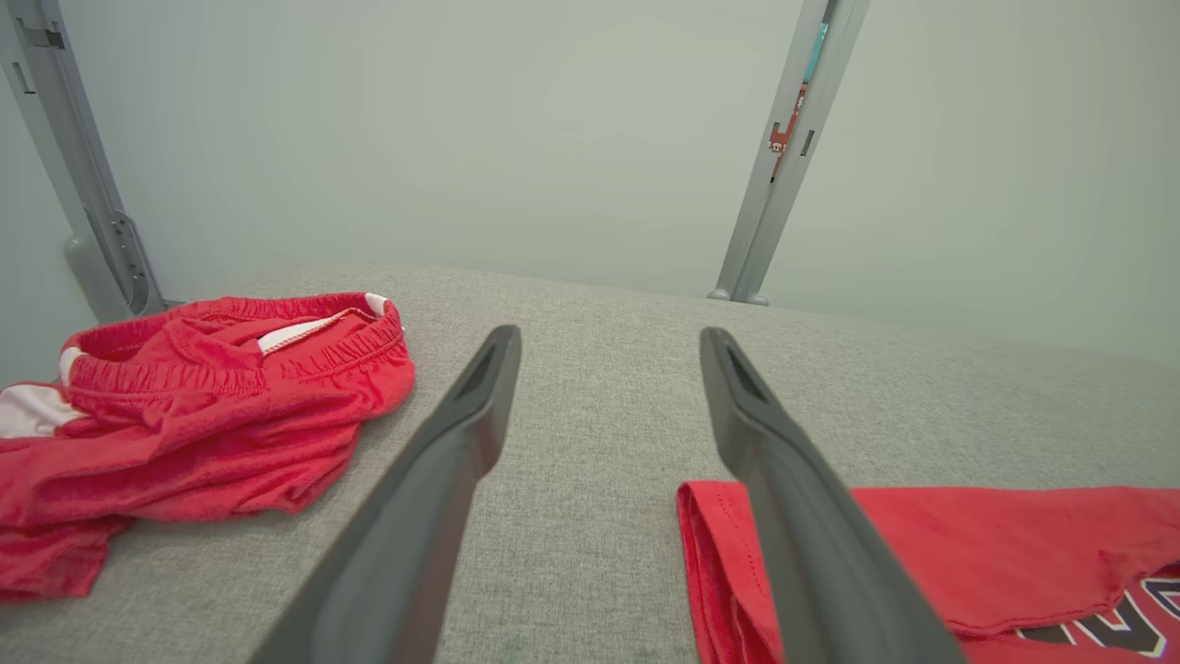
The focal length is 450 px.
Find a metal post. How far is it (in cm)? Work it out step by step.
Position in the image: (792, 160)
Edge pixels: (762, 140), (812, 156)
Apparent size = sqrt((812 - 762)^2 + (156 - 140)^2) = 52 px
Physical size ≈ 7.7 cm
Depth = focal length * physical size / apparent size = 450 * 7.7 / 52 = 66.6 cm
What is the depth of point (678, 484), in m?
0.229
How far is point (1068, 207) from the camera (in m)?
0.654
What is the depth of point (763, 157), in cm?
63.2
